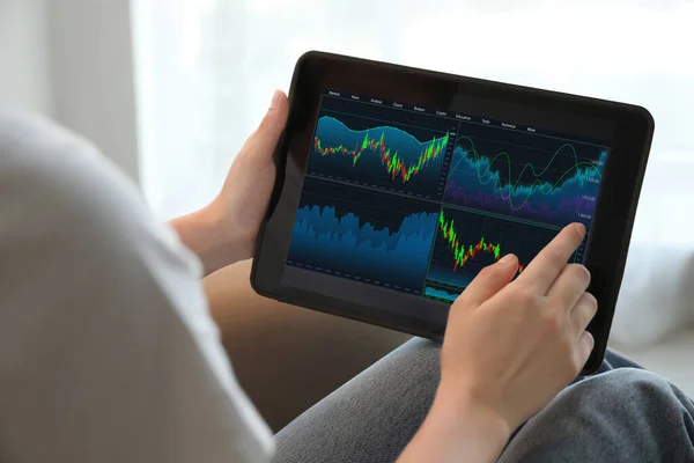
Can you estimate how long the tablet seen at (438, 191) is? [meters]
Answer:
Approximately 0.25 m
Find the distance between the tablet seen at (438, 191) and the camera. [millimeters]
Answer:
Approximately 867 mm
